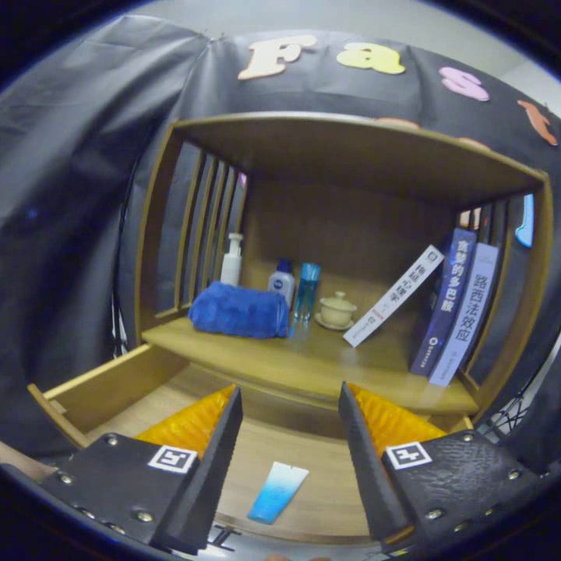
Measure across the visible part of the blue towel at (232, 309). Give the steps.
Real size ~ 16.6 cm
Edges: (192, 304), (288, 317)
Apparent size = sqrt((288 - 192)**2 + (317 - 304)**2) = 97 px
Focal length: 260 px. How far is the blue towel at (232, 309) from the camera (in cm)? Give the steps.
Depth = focal length * real size / apparent size = 260 * 16.6 / 97 = 44.5 cm
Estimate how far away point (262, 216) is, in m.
0.623
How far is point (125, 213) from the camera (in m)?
0.609
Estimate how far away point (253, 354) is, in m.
0.374
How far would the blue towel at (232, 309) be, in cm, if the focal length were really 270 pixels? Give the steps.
Depth = focal length * real size / apparent size = 270 * 16.6 / 97 = 46.2 cm
